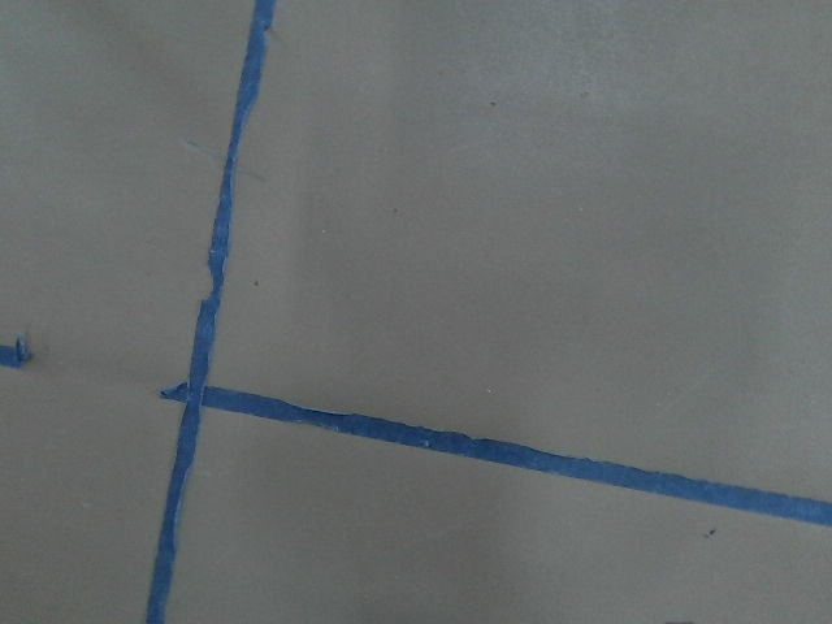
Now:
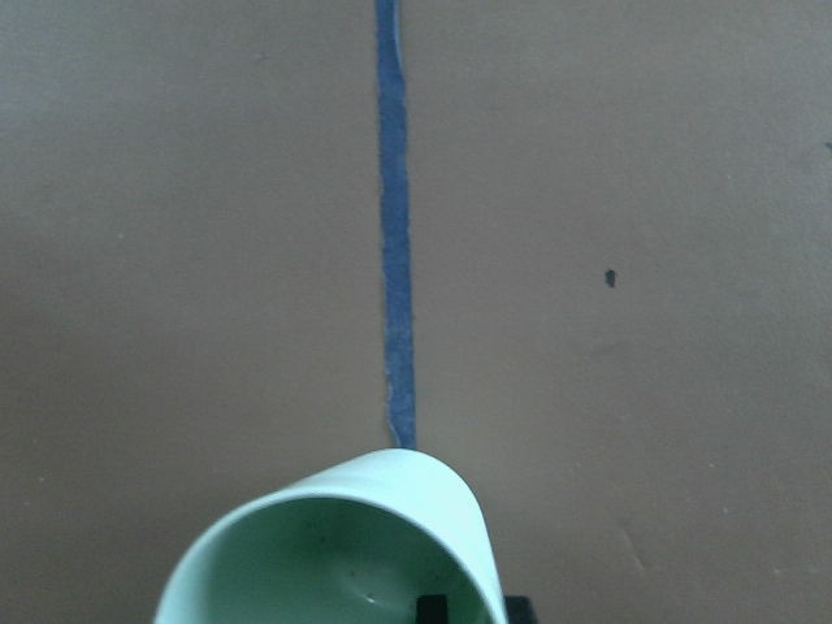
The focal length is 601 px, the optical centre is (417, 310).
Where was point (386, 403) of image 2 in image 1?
out of view
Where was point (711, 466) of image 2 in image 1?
out of view
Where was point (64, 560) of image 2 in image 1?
out of view
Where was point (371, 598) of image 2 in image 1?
out of view
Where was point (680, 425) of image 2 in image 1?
out of view
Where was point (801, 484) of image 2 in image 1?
out of view
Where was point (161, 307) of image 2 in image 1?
out of view
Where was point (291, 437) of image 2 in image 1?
out of view
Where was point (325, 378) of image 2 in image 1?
out of view
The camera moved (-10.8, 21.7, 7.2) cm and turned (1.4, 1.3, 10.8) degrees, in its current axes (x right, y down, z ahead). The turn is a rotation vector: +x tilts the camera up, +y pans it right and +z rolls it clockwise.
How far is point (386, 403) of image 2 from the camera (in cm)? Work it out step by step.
Match in image 1: out of view, so can't triangulate
Estimated depth ≈ 21.4 cm
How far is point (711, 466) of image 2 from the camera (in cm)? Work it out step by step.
Match in image 1: out of view, so can't triangulate
Estimated depth ≈ 20.4 cm
